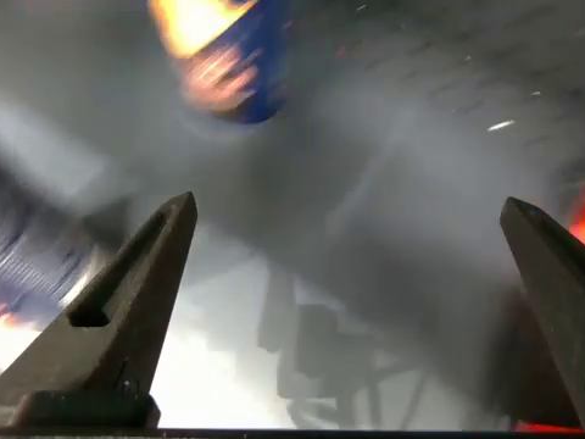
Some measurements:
I need to know if the blurred blue can at (222, 61) is closer than 170 mm to the camera. -> No
From this vantage point, how far off is the point at (182, 127)? -> I'd estimate 308 mm.
Give me the range from the camera to the point at (492, 412). -> About 230 mm from the camera.
Who's closer to the camera, the point at (412, 271) or the point at (311, 127)? -> That would be the point at (412, 271).
Compute the norm of the vector from the point at (43, 171) to the blurred blue can at (222, 61). -> 146 mm
